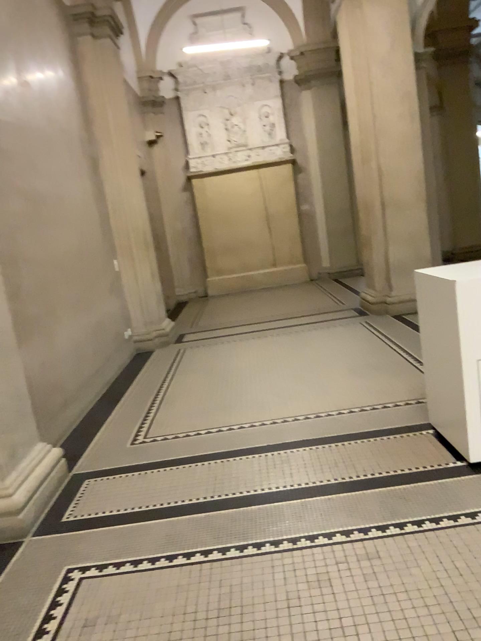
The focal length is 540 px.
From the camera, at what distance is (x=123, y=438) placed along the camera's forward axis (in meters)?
3.97

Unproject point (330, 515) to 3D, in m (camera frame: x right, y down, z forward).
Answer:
(0.42, 0.93, 2.53)

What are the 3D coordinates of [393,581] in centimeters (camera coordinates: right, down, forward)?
(58, 100, 206)

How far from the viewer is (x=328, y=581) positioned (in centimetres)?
211

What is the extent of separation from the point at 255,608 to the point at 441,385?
162cm

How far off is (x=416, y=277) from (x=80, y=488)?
233 centimetres

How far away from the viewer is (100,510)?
2.93 metres

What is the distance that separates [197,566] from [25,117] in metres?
3.68

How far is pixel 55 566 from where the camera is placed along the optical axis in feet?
8.17

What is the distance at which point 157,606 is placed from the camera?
2.12 metres

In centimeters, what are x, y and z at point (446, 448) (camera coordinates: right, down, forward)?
(115, 73, 302)

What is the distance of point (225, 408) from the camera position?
429 cm

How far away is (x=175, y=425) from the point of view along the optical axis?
4.06 meters

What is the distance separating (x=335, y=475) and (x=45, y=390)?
2.28m

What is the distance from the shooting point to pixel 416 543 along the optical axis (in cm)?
224

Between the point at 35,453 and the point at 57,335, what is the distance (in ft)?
4.73

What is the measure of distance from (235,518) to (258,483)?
372 mm

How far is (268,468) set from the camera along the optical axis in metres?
3.17
